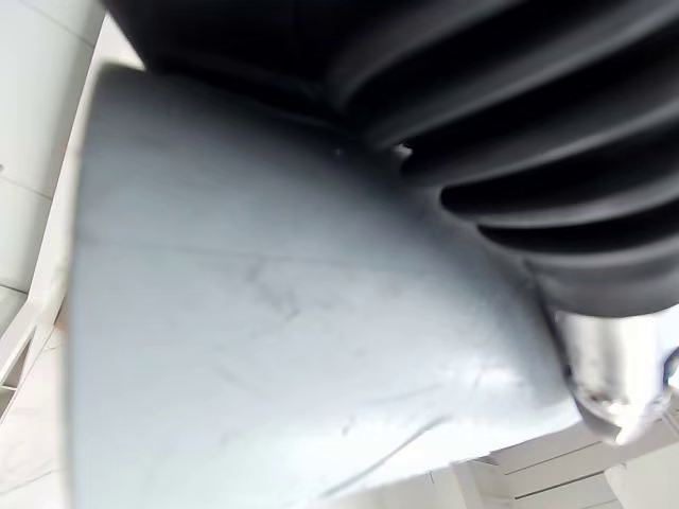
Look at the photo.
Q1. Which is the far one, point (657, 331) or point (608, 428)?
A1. point (608, 428)

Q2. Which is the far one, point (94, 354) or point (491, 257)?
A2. point (491, 257)

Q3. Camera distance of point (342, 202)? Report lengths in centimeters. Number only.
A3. 6.8

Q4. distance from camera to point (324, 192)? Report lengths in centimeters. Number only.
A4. 6.7

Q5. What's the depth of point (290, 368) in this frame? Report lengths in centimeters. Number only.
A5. 6.0

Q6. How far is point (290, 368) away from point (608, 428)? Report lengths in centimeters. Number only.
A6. 10.8

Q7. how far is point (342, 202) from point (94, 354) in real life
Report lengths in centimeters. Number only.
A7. 5.0

